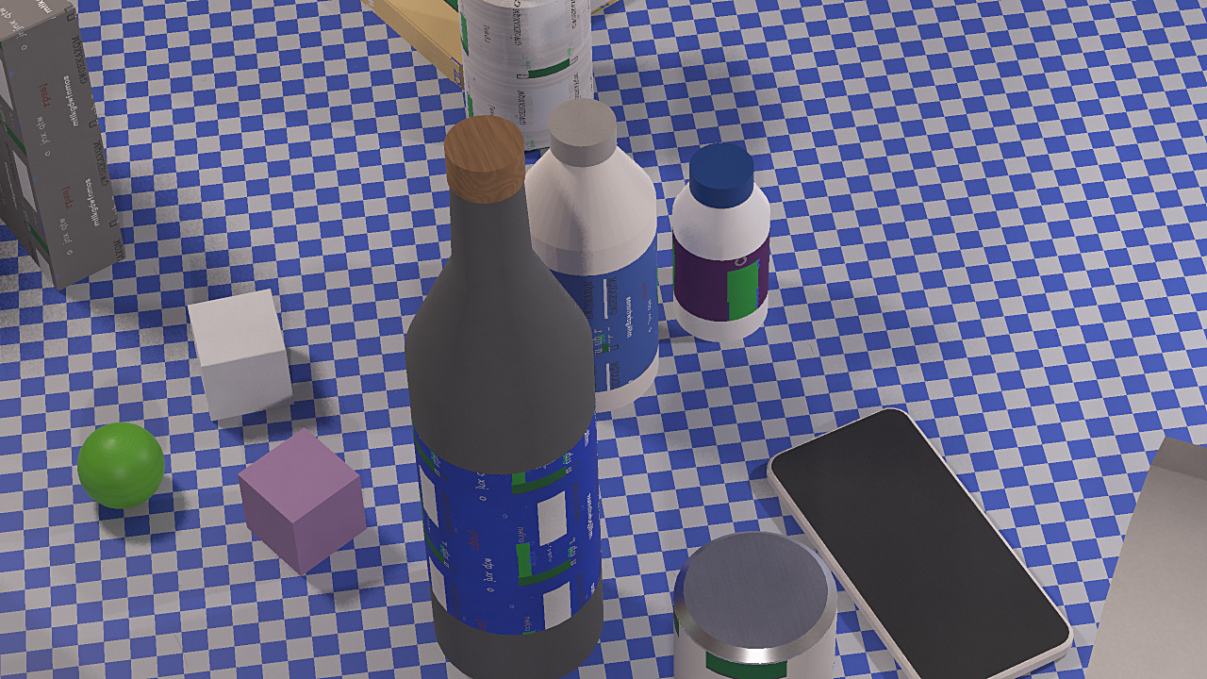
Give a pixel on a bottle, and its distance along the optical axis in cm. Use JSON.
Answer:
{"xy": [600, 243], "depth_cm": 139.6}

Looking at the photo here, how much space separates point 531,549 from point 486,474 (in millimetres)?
54

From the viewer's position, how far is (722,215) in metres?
1.452

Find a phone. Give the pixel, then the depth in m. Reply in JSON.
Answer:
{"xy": [917, 553], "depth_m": 1.412}

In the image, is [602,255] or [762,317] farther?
[762,317]

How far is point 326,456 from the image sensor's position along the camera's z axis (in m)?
1.417

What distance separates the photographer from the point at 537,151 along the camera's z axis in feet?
5.237

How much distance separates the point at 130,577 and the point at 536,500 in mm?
238

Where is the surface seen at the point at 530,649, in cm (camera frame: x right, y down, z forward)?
(-3.2, 13.4, 135.8)

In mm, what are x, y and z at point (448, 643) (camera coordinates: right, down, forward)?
(-68, 133, 1378)

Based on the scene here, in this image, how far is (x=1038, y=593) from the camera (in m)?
1.396

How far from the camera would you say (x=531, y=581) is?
4.336 ft

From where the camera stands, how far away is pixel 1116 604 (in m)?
0.665

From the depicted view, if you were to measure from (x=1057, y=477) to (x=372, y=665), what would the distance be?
1.075 ft

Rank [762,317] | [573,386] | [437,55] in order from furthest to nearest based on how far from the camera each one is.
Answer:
[437,55]
[762,317]
[573,386]

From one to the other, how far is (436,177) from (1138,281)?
354mm

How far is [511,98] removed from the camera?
5.124 ft

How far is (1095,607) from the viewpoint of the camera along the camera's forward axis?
4.594 ft

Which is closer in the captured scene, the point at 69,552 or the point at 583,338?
the point at 583,338
